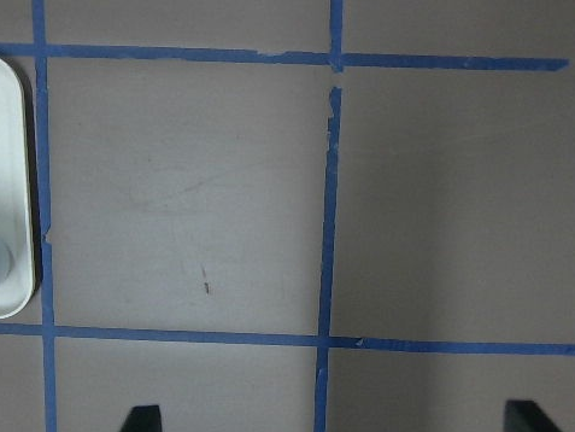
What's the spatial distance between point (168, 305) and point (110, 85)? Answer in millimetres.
approximately 191 millimeters
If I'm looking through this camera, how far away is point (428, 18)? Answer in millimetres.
approximately 439 millimeters
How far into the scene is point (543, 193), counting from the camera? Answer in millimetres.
approximately 461 millimeters
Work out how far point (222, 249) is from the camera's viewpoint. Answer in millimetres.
approximately 475 millimeters
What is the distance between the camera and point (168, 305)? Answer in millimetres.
approximately 484 millimeters
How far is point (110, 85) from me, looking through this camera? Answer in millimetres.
approximately 453 millimeters
